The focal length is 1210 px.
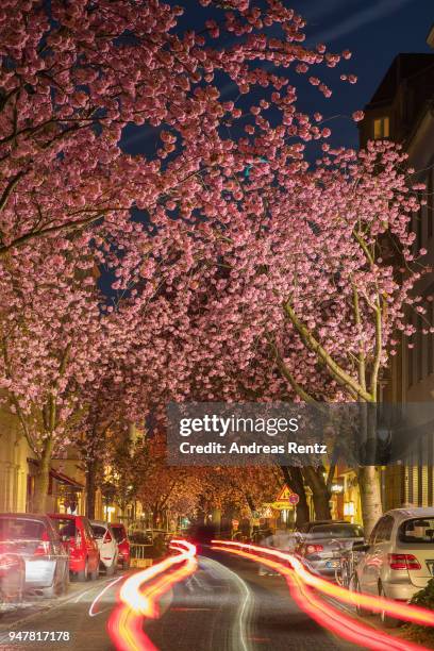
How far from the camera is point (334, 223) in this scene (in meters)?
29.8

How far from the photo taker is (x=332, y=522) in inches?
1203

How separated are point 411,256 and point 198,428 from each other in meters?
21.7

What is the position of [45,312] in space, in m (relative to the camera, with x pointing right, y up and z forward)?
(-4.96, 0.38, 34.78)

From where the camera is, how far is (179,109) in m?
19.2

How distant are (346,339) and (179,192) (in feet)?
40.4

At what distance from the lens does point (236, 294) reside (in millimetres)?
34062

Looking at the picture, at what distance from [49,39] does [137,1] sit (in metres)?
1.68

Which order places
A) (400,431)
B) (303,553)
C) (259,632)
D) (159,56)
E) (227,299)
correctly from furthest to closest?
(400,431)
(227,299)
(303,553)
(159,56)
(259,632)

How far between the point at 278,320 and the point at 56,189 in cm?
1207

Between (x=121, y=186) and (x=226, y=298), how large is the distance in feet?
48.6

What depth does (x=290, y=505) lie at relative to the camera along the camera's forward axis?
48.2 metres

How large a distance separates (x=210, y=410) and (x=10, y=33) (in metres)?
33.1

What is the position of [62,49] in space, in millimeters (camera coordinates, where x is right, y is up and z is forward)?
(-2147, 3828, 16719)

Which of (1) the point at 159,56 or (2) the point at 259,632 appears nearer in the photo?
(2) the point at 259,632

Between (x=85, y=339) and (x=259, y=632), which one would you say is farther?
(x=85, y=339)

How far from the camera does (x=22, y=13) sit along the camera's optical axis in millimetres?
16344

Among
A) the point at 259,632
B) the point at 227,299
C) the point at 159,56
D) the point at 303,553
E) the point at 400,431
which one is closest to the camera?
the point at 259,632

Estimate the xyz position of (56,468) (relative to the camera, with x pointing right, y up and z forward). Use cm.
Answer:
(-879, -786, 6619)

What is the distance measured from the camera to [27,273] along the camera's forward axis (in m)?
31.7

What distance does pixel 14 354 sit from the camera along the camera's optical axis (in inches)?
1454

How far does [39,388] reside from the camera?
38.4m

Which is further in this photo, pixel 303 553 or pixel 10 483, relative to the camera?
pixel 10 483
